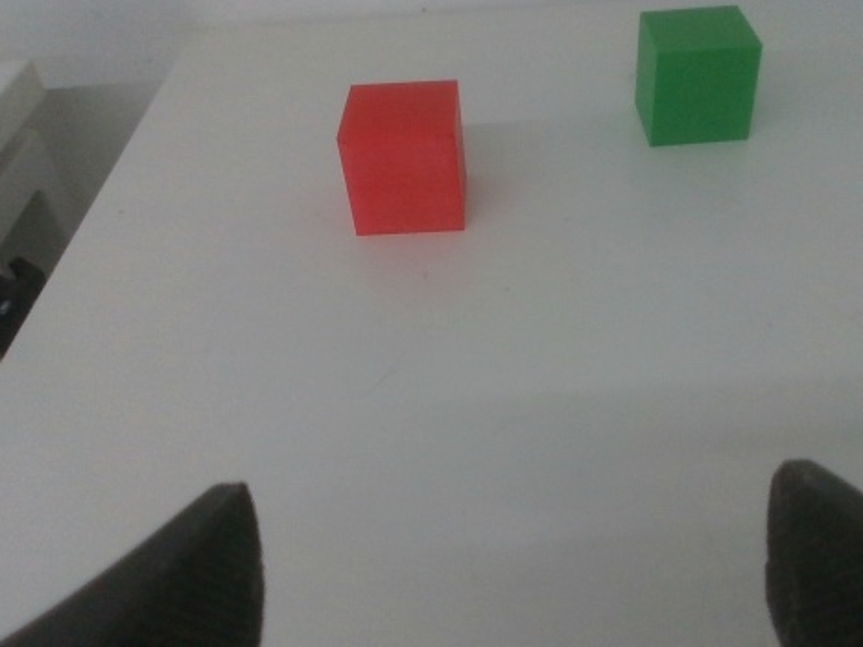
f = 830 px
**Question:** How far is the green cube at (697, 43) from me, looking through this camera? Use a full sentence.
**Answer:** Looking through the camera, the green cube at (697, 43) is about 0.398 metres away.

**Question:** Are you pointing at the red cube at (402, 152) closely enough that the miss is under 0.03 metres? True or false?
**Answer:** False.

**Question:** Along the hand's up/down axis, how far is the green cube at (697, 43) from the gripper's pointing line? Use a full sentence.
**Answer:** Relative to where the jaws point in the wrist view, the green cube at (697, 43) is 0.045 metres up.

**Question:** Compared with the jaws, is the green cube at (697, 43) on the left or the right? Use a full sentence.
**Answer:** With respect to the fingers, the green cube at (697, 43) is located on the right.

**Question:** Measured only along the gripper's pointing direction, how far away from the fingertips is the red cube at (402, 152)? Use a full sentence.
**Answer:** The forward offset of the red cube at (402, 152) from the gripper's fingertips along the gripper's axis is 0.253 metres.

